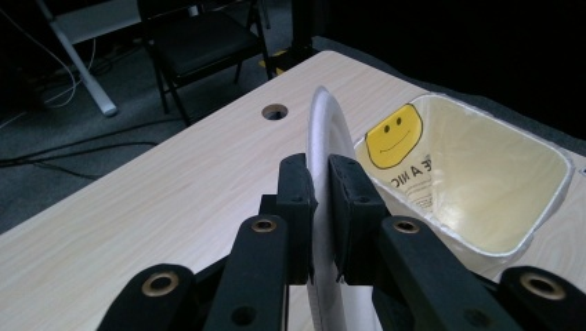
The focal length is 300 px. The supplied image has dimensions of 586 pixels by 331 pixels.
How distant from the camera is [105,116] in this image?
1612 mm

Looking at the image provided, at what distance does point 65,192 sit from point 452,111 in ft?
4.94

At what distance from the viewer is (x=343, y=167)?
9.7cm

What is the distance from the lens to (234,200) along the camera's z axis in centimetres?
43.6

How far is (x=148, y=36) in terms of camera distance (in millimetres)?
1026

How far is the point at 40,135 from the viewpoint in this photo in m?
1.53

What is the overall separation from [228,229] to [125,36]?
224.4 centimetres

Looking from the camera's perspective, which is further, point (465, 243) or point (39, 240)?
point (39, 240)

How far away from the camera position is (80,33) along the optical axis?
167.4 centimetres

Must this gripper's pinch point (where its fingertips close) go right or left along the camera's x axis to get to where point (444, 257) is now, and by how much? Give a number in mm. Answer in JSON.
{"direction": "right", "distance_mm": 22}

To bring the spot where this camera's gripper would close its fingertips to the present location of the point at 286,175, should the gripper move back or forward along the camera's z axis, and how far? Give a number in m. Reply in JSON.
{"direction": "back", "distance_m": 0.021}

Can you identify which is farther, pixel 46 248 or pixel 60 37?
pixel 60 37

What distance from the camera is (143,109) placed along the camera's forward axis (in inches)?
64.29

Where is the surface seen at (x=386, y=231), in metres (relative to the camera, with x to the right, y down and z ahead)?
(0.022, 0.016, 0.071)

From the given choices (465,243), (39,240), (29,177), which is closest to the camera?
(465,243)

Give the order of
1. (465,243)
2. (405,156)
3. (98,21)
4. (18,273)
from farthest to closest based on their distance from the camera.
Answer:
(98,21) → (18,273) → (405,156) → (465,243)

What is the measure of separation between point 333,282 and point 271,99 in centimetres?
53.3

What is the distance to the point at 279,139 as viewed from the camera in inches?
20.35

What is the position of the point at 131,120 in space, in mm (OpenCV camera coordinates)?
(-852, -239, 1578)

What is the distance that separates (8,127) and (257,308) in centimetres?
216.6

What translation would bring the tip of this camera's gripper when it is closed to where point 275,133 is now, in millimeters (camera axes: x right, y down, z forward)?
(-40, -65, 416)

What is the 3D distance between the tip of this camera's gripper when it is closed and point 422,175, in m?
0.27

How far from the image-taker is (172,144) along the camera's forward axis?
522 mm

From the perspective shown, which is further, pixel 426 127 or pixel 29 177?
pixel 29 177

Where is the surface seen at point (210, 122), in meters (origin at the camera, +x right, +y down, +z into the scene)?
(-0.153, -0.081, 0.556)

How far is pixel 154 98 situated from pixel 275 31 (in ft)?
3.39

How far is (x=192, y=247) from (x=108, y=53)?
2207 mm
